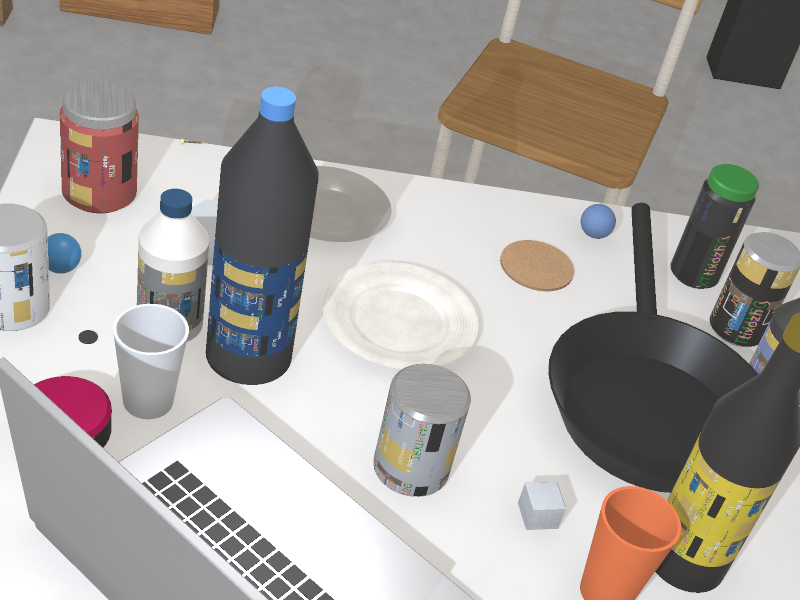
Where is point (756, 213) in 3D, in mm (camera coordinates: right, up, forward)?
(978, 237, 3296)

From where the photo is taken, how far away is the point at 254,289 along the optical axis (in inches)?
43.92

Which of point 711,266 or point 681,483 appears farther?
point 711,266

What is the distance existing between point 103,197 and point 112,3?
7.547 ft

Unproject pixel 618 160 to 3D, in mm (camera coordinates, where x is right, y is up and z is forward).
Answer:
(459, 293, 2524)

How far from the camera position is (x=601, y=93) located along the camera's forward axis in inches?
107.13

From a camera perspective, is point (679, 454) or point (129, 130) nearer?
point (679, 454)

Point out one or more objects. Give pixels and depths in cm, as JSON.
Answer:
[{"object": "can", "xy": [755, 288], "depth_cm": 131.3}, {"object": "cube", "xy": [541, 505], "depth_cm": 110.3}]

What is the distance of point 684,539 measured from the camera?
1.063m

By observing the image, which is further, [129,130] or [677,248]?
[677,248]

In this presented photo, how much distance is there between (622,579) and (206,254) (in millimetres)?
497

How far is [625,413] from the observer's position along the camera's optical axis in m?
1.253

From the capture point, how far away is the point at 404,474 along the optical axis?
1.104 metres

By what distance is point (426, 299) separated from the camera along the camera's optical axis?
133.5 centimetres

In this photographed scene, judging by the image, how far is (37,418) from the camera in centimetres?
88.0

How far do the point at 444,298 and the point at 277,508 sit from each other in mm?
355

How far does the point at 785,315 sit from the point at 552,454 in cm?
28.5

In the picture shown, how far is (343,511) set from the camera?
1086 mm
